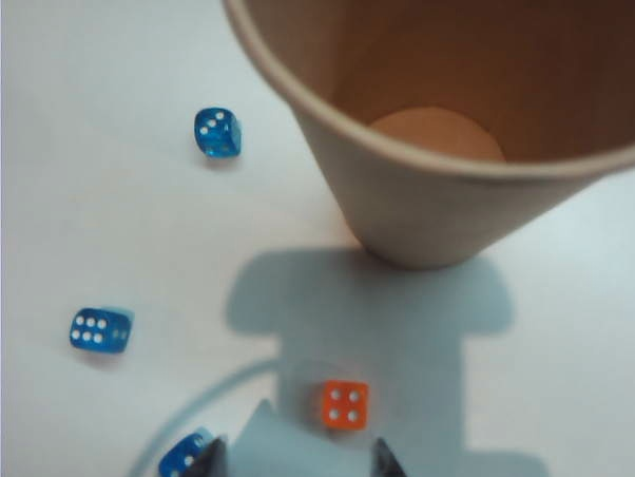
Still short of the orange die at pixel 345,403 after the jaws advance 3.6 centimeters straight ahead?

No

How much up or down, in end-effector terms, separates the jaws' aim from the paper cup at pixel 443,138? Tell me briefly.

Looks like 3.3 centimeters up.

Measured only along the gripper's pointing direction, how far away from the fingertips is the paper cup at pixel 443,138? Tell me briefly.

8.5 centimeters or so.

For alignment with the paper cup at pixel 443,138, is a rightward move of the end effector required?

Yes

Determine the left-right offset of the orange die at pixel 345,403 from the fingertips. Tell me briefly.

0.9 centimeters right or so.

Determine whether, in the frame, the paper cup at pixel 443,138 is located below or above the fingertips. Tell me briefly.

In the frame, the paper cup at pixel 443,138 is above the fingertips.

